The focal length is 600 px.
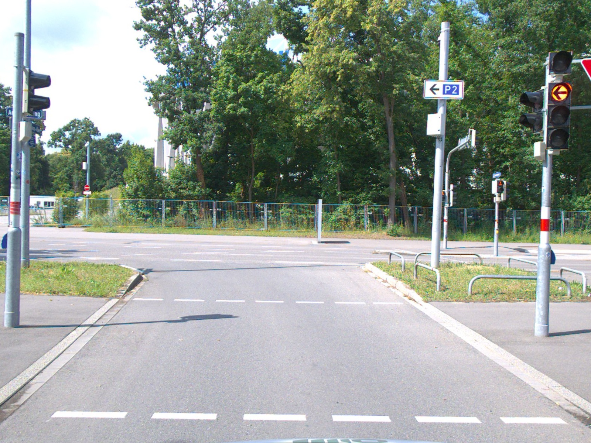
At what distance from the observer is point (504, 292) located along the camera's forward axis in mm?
11036

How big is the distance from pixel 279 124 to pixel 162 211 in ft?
33.5

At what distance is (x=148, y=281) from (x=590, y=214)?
38.5 meters

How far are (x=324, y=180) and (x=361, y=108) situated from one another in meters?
5.65

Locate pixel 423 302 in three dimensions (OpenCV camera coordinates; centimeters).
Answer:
(223, 134, 1033)

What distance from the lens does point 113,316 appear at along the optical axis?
8707 millimetres

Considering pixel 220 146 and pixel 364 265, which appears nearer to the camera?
pixel 364 265

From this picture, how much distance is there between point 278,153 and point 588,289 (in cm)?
3204

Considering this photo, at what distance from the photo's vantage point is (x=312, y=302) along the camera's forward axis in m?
10.4

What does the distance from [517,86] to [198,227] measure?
24.8 meters

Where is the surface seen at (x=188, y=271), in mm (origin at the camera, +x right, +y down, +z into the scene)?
(-2651, 1172, 14845)

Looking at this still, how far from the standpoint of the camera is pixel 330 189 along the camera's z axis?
43.6 metres

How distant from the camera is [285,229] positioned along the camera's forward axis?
1647 inches

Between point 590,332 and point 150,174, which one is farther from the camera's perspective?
point 150,174

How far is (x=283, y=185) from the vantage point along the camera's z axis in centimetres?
4564

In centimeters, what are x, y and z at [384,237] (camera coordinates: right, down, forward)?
(577, 97, 3855)

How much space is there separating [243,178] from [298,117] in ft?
22.4

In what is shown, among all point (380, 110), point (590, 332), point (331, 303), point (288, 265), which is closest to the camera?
point (590, 332)

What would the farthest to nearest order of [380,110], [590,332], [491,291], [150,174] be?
[150,174] > [380,110] > [491,291] > [590,332]

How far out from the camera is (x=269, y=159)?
47.2 m

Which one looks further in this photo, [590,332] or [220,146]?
[220,146]

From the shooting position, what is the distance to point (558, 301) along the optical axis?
10487 mm

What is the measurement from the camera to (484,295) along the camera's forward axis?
10714 millimetres
